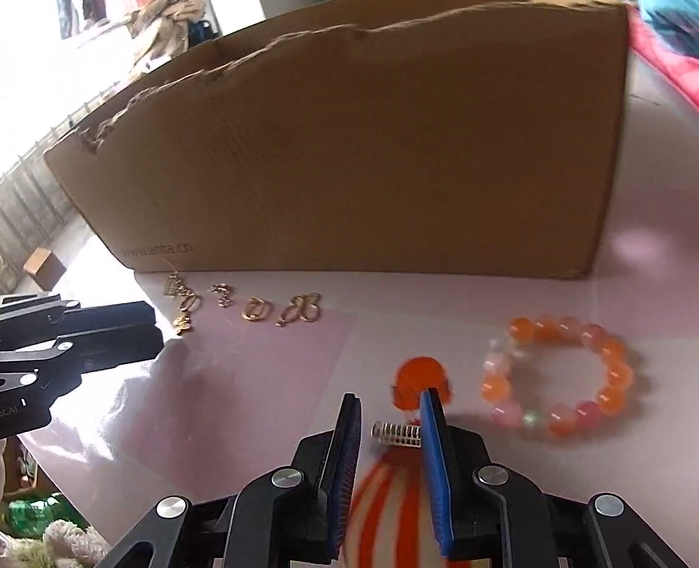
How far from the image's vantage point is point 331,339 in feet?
0.519

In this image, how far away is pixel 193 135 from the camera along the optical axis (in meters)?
0.132

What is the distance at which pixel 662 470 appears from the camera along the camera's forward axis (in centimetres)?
8.0

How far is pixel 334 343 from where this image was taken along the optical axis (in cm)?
15.6

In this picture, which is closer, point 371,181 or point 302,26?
point 371,181

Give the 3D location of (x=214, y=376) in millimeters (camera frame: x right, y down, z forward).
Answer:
(-62, 41, 162)

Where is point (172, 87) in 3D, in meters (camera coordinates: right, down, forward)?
(-0.065, -0.071, 0.113)

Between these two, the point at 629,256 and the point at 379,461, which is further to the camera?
the point at 629,256

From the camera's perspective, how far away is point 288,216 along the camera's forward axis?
16.1 cm

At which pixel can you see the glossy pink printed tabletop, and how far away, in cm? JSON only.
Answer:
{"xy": [233, 401], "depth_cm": 15.0}

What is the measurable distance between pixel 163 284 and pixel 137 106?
0.129m

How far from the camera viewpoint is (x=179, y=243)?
197 millimetres

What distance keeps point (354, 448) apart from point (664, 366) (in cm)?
11.7

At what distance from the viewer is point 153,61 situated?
1499 millimetres

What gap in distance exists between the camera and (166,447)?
14.3cm

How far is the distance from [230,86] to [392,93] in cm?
5.5

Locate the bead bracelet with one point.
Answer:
(560, 380)

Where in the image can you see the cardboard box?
(381, 155)

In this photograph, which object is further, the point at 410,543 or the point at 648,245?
the point at 648,245

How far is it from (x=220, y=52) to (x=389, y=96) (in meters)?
0.275
